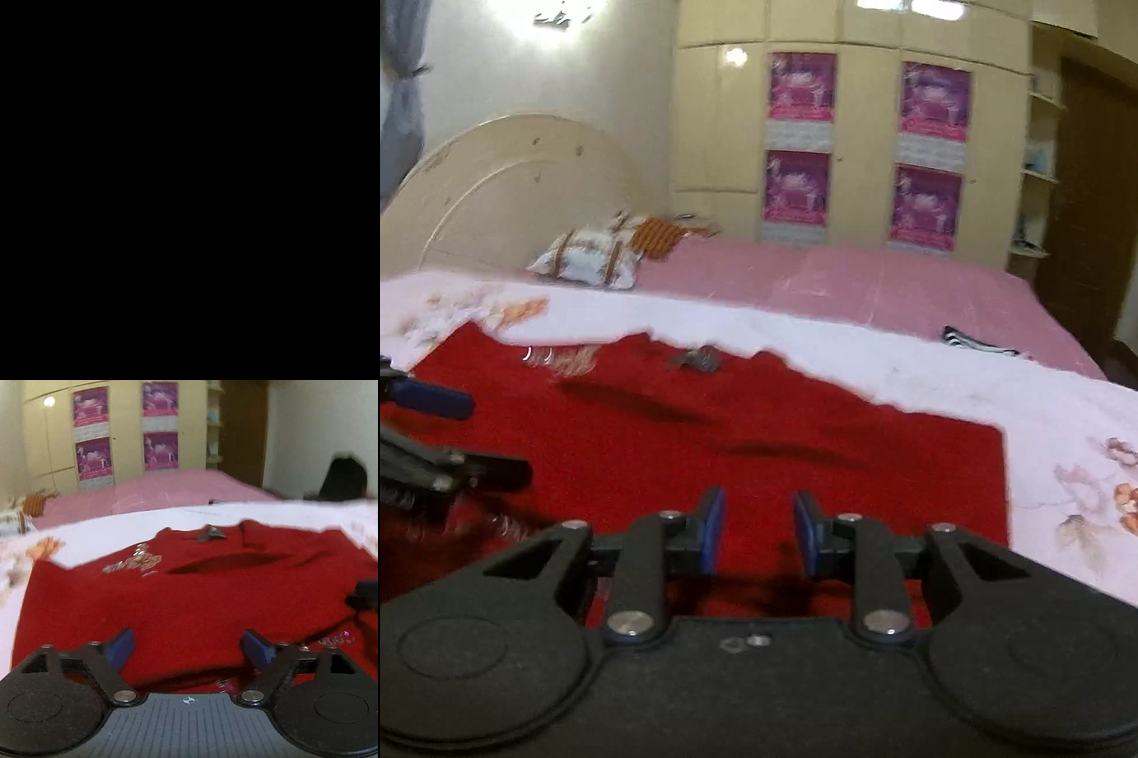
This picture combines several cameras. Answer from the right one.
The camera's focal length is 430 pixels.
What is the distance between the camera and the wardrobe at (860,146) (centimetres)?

213.5 cm

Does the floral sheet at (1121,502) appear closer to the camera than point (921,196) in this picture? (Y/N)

Y

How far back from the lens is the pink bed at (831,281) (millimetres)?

1306 mm

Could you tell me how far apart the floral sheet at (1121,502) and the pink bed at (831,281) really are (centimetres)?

116.8 cm

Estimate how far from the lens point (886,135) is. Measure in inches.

81.1 in

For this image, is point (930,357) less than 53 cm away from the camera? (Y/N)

Y

